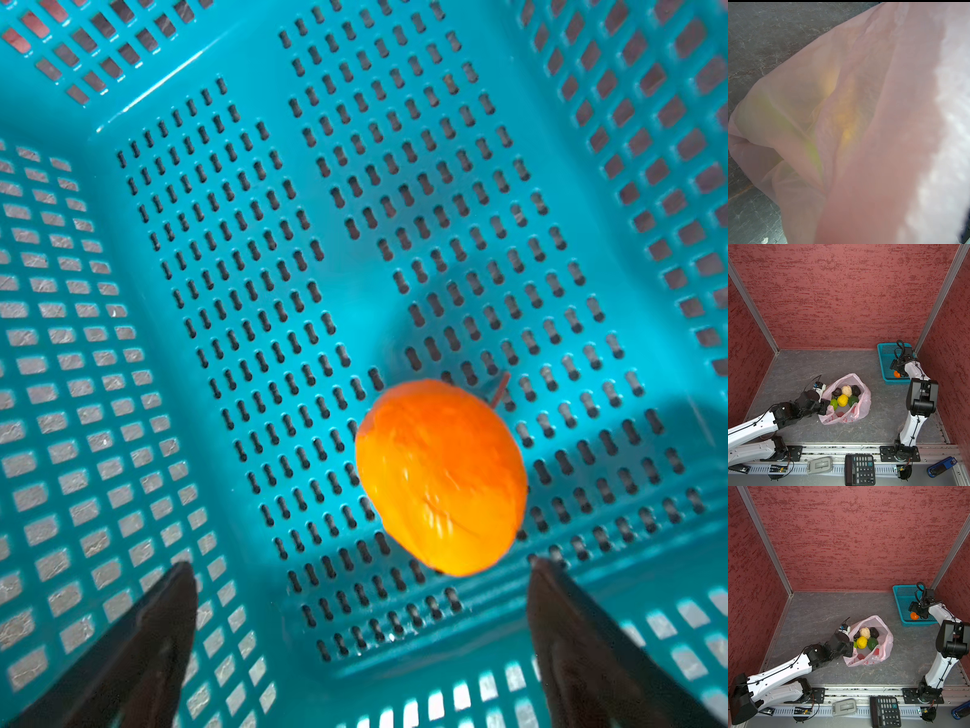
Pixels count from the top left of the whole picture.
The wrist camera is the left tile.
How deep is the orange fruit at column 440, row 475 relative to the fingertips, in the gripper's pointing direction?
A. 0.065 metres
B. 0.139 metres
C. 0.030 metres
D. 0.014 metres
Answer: C. 0.030 metres
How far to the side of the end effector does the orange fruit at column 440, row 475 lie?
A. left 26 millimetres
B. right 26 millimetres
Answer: B. right 26 millimetres
